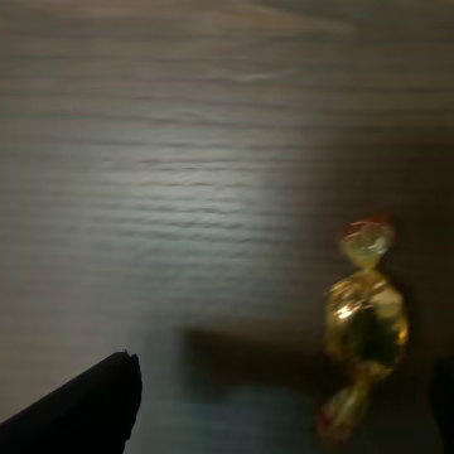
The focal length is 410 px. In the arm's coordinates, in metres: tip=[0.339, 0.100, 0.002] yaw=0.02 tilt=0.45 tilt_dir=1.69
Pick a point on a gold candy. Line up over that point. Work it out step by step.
Gold candy: at (365, 320)
Spot straight below the gripper: (294, 338)
Offset right in the picture ≈ 0.019 m
Offset up in the picture ≈ 0.008 m
Picture right, in the arm's axes = (cos(yaw), sin(yaw)) = (cos(0.02), sin(0.02)) = (1.000, 0.020)
Picture up, in the arm's axes = (-sin(yaw), cos(yaw)) = (-0.020, 1.000)
Move = offset right × picture right + offset up × picture up = 0.019 × (1.000, 0.020) + 0.008 × (-0.020, 1.000) = (0.019, 0.008) m
New position = tip + move = (0.339, 0.100) + (0.019, 0.008) = (0.358, 0.108) m
Distance to move = √(0.019² + 0.008²) = 0.021 m
Lined up before the move (within 0.02 m)? 0.021 ≥ 0.02, so no
